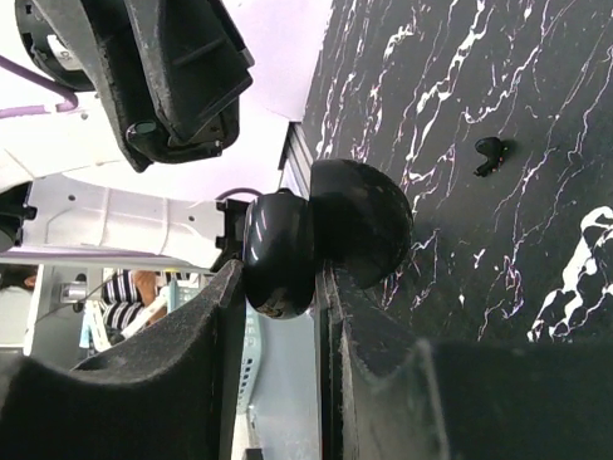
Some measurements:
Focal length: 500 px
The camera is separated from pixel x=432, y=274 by 39.4 centimetres.
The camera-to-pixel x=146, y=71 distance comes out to 17.8 centimetres.
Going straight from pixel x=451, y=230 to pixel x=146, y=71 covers 26.4 centimetres.
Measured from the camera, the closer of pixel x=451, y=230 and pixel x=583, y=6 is pixel x=583, y=6.
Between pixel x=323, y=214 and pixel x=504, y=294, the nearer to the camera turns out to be pixel x=323, y=214.
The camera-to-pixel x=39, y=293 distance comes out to 96.7 centimetres.
